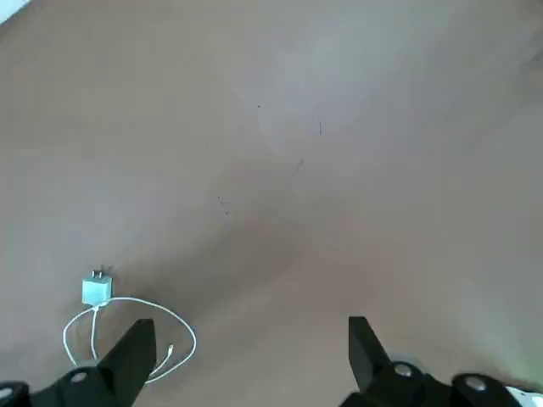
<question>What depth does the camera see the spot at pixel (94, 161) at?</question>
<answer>Approx. 52.3 cm.</answer>
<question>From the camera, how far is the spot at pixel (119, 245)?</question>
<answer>Approx. 55.4 cm.</answer>
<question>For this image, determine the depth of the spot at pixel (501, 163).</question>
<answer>Approx. 50.4 cm.</answer>
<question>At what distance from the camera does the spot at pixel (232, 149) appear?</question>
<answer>Approx. 51.3 cm.</answer>
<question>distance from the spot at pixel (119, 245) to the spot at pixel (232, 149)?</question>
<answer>Approx. 25.5 cm.</answer>
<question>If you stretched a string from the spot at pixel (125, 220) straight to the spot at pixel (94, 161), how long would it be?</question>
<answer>Approx. 10.6 cm.</answer>
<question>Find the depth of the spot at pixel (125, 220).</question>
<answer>Approx. 54.4 cm.</answer>
